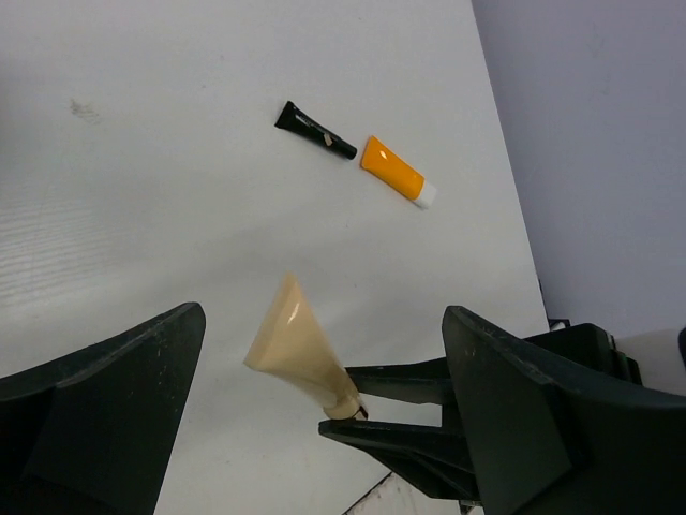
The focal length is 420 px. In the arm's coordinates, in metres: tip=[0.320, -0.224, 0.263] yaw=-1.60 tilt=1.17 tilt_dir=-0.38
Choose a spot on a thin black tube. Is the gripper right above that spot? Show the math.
Thin black tube: pixel (314, 130)
Where the gripper would land: (292, 313)
Gap right in the image ~ 0.146 m
Gap up in the image ~ 0.202 m
Image right, in the arm's axes = (cos(yaw), sin(yaw)) = (cos(-1.60), sin(-1.60)) = (-0.029, -1.000)
Image up, in the arm's axes = (-sin(yaw), cos(yaw)) = (1.000, -0.029)
Move = gap right * image right + gap up * image up = 0.146 * (-0.029, -1.000) + 0.202 * (1.000, -0.029) = (0.198, -0.152) m
Target = tip + move = (0.320, -0.224) + (0.198, -0.152) = (0.518, -0.376) m
Length of the move = sqrt(0.198**2 + (-0.152)**2) = 0.250 m
Lined up (within 0.02 m)? 0.250 >= 0.02, so no
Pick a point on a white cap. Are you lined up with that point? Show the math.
White cap: pixel (426, 195)
Where the gripper would land: (292, 313)
Gap right in the image ~ 0.323 m
Gap up in the image ~ 0.170 m
Image right, in the arm's axes = (cos(yaw), sin(yaw)) = (cos(-1.60), sin(-1.60)) = (-0.029, -1.000)
Image up, in the arm's axes = (-sin(yaw), cos(yaw)) = (1.000, -0.029)
Move = gap right * image right + gap up * image up = 0.323 * (-0.029, -1.000) + 0.170 * (1.000, -0.029) = (0.161, -0.328) m
Target = tip + move = (0.320, -0.224) + (0.161, -0.328) = (0.481, -0.552) m
Length of the move = sqrt(0.161**2 + (-0.328)**2) = 0.365 m
Lined up (within 0.02 m)? 0.365 >= 0.02, so no
